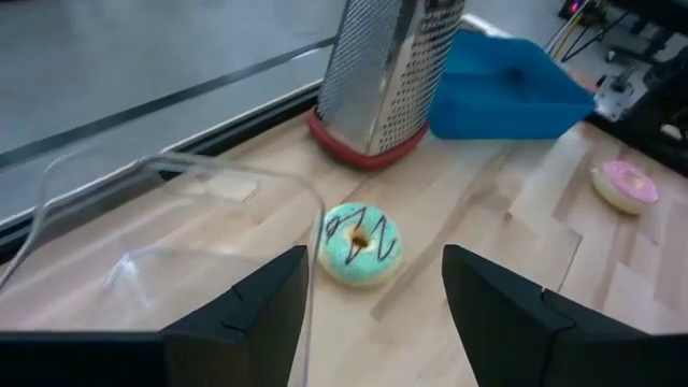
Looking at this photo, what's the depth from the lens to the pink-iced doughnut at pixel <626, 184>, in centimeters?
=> 45.8 centimeters
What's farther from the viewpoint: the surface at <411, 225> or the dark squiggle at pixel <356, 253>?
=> the surface at <411, 225>
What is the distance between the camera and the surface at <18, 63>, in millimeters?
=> 1689 millimeters
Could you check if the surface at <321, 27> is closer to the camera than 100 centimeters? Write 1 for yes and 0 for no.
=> 0
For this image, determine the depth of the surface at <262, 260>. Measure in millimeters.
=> 311 millimeters
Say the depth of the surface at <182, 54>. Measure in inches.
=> 79.0 inches
